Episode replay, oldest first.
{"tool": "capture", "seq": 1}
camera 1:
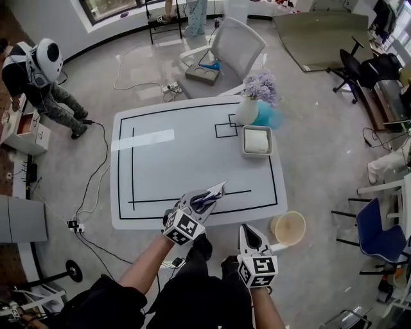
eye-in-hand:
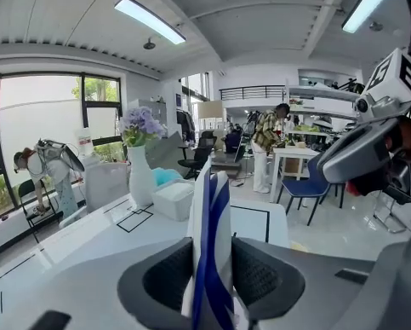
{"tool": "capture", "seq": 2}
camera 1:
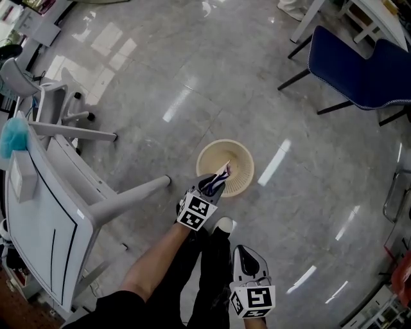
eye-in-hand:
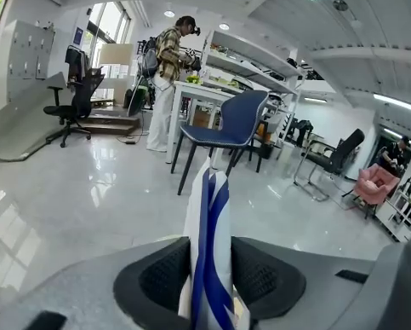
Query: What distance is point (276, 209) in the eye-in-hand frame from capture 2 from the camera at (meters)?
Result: roughly 0.95 m
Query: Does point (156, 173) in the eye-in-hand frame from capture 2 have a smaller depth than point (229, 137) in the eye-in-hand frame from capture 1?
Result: yes
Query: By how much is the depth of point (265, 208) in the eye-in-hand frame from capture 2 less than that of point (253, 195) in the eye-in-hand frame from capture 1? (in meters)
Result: 1.07 m
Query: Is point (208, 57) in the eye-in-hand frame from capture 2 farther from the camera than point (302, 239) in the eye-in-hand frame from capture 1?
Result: yes
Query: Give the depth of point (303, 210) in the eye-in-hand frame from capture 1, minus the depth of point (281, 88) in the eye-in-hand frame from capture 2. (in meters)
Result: -0.80 m
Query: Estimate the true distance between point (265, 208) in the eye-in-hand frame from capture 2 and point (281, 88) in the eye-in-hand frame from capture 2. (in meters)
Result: roughly 2.52 m
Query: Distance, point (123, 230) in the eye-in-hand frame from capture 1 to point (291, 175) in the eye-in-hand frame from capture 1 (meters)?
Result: roughly 2.98 m
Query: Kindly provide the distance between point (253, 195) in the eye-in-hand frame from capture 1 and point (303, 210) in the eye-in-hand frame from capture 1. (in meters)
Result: roughly 0.80 m
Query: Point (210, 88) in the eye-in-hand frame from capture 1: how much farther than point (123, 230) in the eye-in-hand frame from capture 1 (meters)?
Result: roughly 6.43 m
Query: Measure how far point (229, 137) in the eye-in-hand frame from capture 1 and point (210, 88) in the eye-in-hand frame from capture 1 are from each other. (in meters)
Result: roughly 4.23 m
